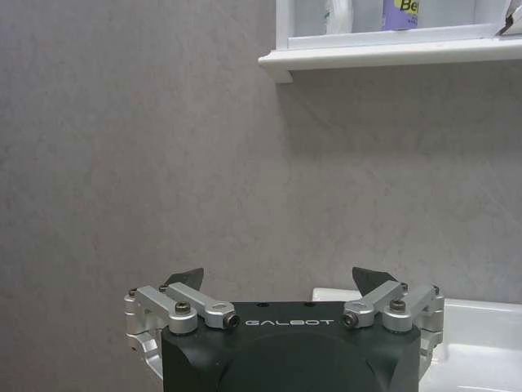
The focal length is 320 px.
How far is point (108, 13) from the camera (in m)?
0.568
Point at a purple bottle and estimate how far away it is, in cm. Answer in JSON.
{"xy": [400, 12], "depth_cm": 45.5}
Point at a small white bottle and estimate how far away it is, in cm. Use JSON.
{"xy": [338, 28], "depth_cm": 49.8}
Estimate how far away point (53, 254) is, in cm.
66.1
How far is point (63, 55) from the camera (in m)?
0.586
